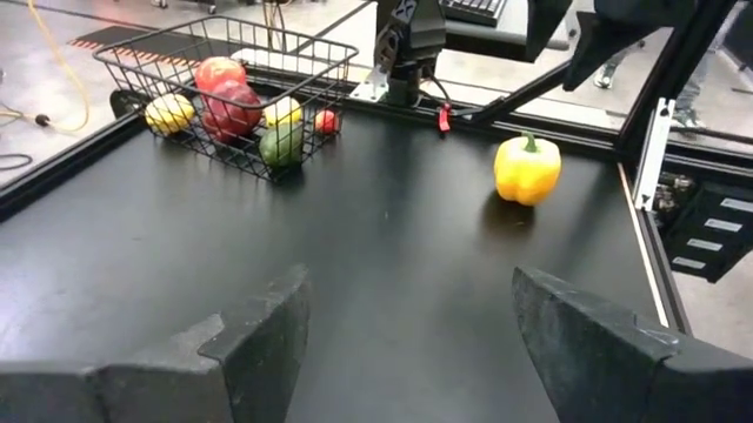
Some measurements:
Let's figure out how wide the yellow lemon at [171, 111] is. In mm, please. Around 67 mm.
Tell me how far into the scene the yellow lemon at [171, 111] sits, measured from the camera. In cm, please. Around 55.4 cm.
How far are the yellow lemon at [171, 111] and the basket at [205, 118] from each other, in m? Around 0.060 m.
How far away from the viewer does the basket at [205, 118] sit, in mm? Around 540 mm.
